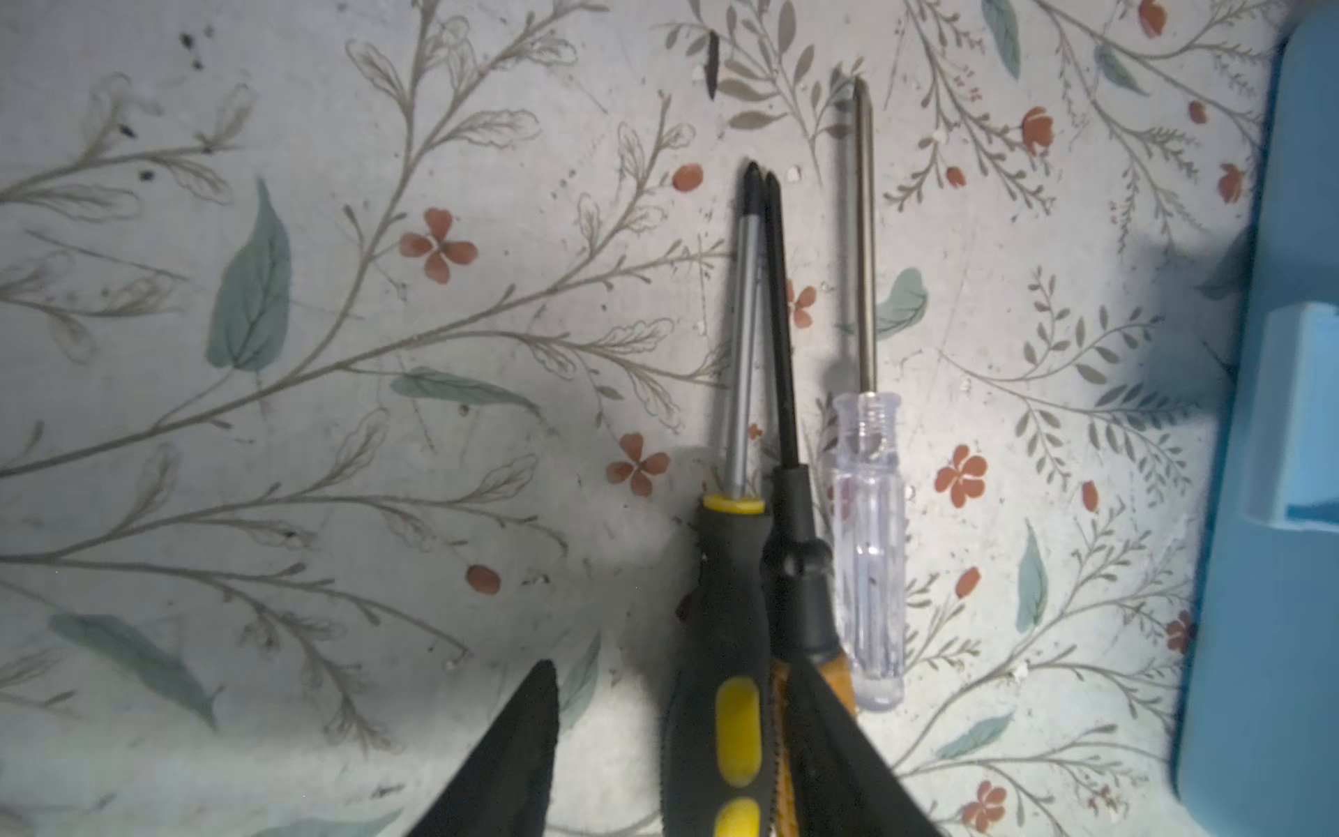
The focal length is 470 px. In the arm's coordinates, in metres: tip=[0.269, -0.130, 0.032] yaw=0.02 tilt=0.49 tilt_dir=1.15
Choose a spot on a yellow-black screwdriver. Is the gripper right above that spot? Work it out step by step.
Yellow-black screwdriver: pixel (724, 616)
Where the gripper would land: (645, 636)
Gap right in the image ≈ 0.014 m
Gap up in the image ≈ 0.010 m
Image right, in the arm's axes = (cos(yaw), sin(yaw)) = (cos(0.02), sin(0.02)) = (1.000, 0.020)
Image up, in the arm's axes = (-sin(yaw), cos(yaw)) = (-0.020, 1.000)
Move = gap right × image right + gap up × image up = 0.014 × (1.000, 0.020) + 0.010 × (-0.020, 1.000) = (0.014, 0.010) m
Goal = tip + move = (0.269, -0.130) + (0.014, 0.010) = (0.283, -0.120) m
Distance to move = √(0.014² + 0.010²) = 0.017 m
Lined up (within 0.02 m)? 0.017 < 0.02, so yes
